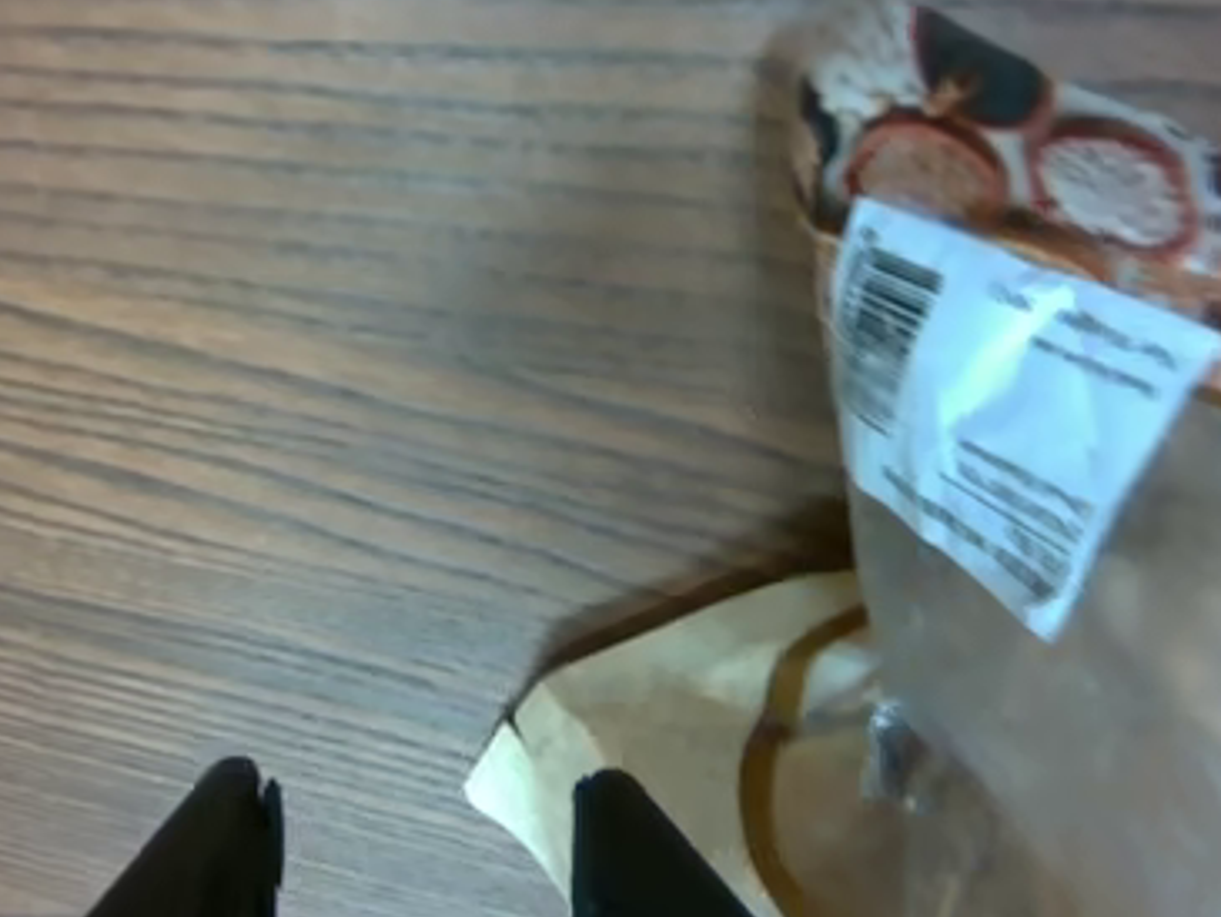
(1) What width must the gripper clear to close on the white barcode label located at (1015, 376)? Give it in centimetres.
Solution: 4.3 centimetres.
